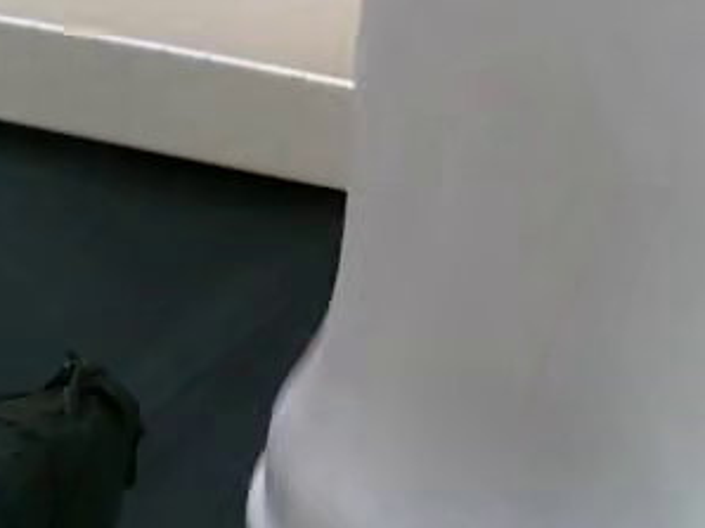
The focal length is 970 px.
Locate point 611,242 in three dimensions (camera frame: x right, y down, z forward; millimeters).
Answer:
(15, -1, 57)

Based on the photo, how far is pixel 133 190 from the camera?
0.291m

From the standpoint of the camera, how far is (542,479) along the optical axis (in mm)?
59

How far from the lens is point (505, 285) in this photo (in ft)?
0.194

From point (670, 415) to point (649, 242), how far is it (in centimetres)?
1.1

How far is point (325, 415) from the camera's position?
68 mm

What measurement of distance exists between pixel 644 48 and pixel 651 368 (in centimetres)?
1.9

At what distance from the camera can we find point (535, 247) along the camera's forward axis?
0.058 metres

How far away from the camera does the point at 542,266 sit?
58 millimetres

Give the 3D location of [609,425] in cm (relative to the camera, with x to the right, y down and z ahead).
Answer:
(1.6, 1.0, 5.9)

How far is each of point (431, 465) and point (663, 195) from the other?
2.2cm

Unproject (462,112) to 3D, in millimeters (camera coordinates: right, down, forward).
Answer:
(7, -9, 60)

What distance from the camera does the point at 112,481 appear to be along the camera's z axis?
0.090 m

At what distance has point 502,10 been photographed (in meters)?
0.058

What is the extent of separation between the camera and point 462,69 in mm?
60
